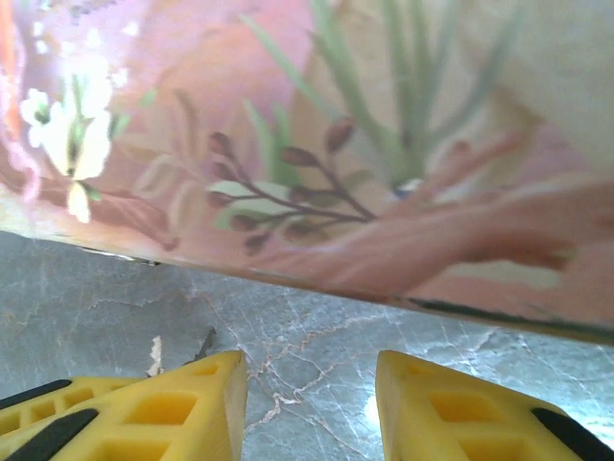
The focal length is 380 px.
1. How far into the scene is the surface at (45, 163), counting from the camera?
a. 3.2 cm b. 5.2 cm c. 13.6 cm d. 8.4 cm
d. 8.4 cm
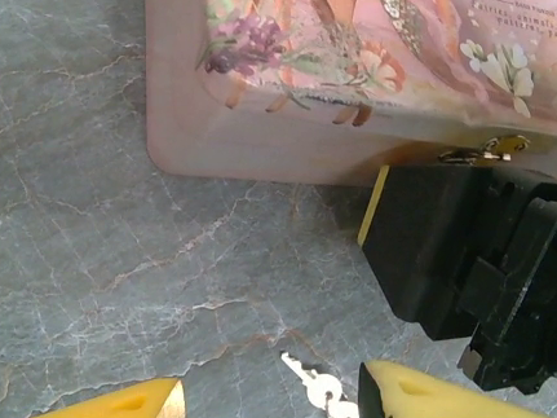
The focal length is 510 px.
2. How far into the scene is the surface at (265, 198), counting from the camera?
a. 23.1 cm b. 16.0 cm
a. 23.1 cm
